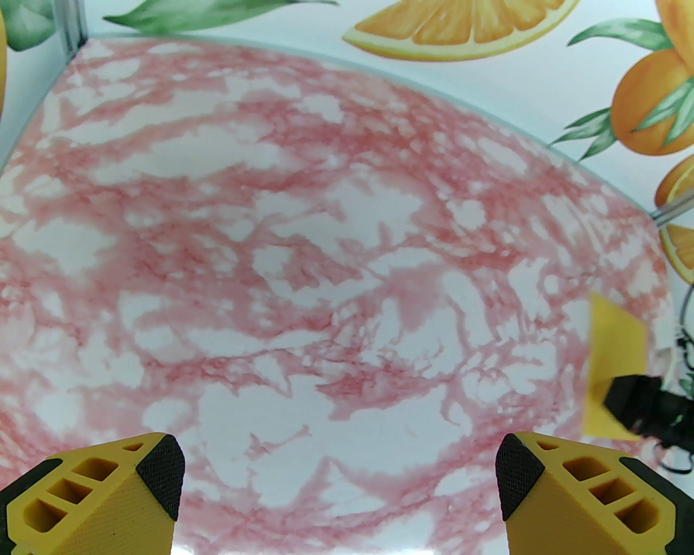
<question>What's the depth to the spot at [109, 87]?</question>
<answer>~29.2 centimeters</answer>
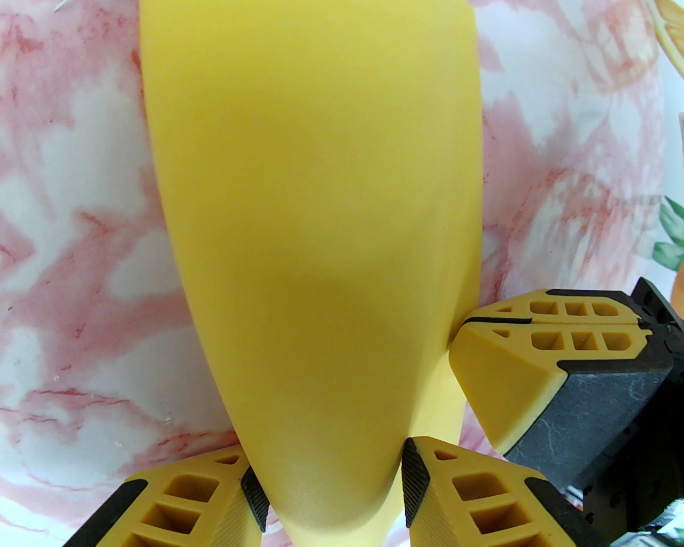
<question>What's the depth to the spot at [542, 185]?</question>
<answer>~11.5 centimeters</answer>
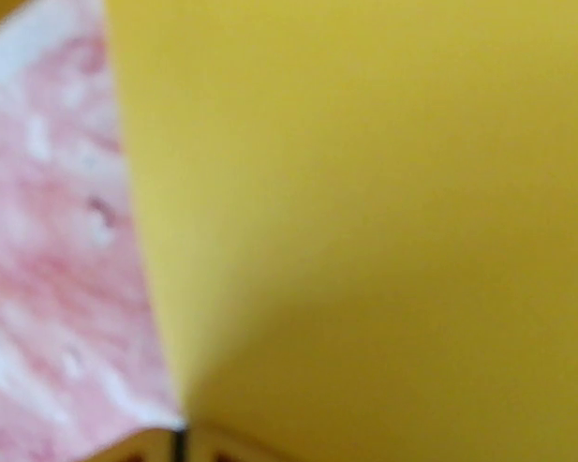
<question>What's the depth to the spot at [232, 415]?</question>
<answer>~8.9 centimeters</answer>
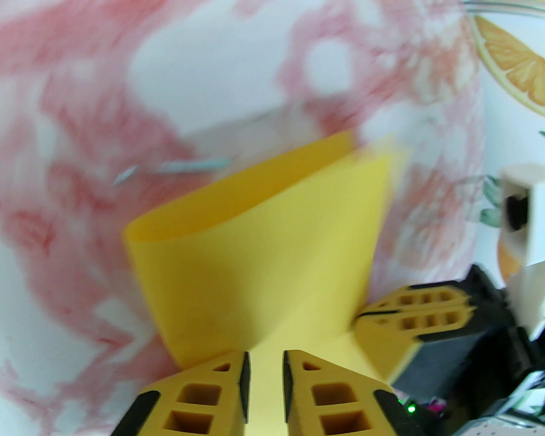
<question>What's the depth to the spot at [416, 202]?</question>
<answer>~17.0 centimeters</answer>
